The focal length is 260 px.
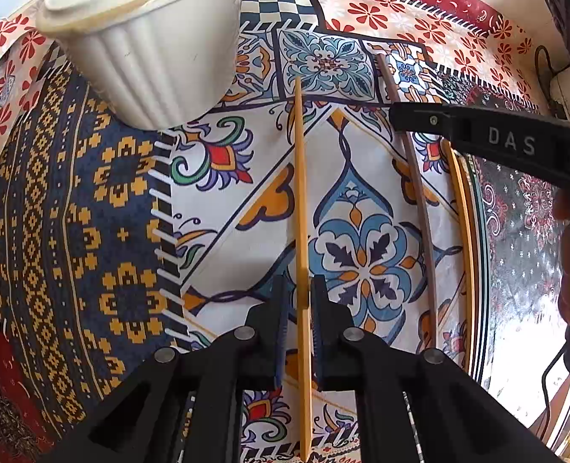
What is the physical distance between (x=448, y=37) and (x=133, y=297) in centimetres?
35.2

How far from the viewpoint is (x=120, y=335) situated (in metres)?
0.11

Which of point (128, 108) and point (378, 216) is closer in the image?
point (128, 108)

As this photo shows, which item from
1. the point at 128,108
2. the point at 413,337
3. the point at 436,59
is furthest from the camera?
the point at 436,59

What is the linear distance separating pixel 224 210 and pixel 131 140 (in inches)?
2.77

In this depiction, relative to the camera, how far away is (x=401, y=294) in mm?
140

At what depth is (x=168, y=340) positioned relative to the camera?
0.12 meters

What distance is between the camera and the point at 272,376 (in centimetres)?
6.3

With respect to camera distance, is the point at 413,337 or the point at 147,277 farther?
the point at 413,337

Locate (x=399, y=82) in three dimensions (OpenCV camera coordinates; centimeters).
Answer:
(8.3, -11.0, 15.6)

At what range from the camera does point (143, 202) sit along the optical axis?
0.12 meters

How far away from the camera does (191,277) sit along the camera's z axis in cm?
12.2

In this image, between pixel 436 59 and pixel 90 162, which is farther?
pixel 436 59

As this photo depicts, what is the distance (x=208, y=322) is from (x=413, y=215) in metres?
0.13

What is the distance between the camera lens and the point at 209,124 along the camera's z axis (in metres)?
0.13

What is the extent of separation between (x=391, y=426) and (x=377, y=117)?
163mm

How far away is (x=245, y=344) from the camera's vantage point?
2.80 inches

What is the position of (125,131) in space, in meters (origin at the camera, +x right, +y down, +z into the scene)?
(-0.094, -0.056, 0.122)

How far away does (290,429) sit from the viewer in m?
0.12

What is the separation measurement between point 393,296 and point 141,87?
166mm

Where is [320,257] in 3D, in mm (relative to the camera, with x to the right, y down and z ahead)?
(18, 13, 134)

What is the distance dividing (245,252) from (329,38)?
161 millimetres

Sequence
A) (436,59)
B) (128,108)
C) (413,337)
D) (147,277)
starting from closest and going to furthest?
(128,108)
(147,277)
(413,337)
(436,59)
